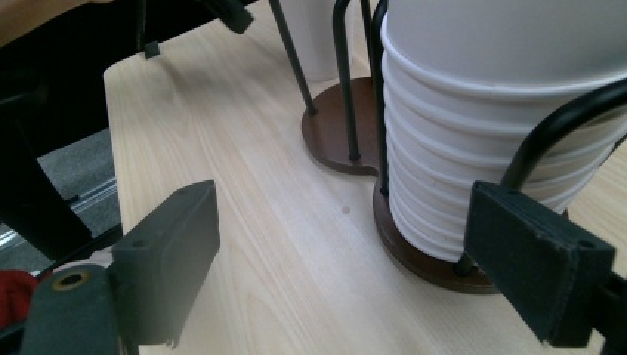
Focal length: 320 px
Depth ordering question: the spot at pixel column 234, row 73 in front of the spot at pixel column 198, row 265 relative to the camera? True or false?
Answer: false
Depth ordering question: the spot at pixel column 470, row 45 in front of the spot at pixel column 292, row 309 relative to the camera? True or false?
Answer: true
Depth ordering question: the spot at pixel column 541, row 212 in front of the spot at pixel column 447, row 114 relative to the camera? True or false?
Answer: true
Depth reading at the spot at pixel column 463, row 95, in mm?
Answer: 92mm
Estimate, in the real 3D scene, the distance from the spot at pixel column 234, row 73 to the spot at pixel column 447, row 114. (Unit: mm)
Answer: 314mm
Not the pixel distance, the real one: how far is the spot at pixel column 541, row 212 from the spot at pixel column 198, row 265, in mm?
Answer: 85mm
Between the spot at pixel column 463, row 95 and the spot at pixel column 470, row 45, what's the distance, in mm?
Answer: 14mm
